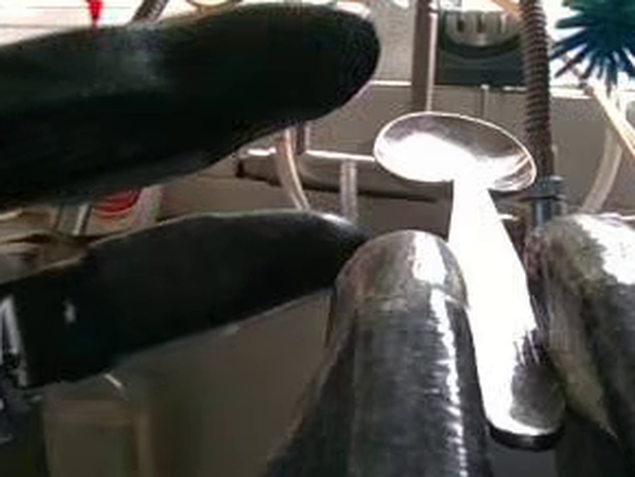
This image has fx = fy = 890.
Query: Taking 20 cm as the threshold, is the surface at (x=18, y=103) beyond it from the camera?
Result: Nope
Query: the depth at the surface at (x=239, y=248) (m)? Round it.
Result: Around 0.18 m
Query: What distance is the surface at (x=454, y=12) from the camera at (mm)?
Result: Around 647 mm
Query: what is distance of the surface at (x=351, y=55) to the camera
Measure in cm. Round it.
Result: Around 15 cm
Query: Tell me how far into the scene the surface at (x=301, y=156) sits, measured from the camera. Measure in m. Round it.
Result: Around 0.64 m
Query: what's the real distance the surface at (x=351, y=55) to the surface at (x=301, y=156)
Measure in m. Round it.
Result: Around 0.50 m
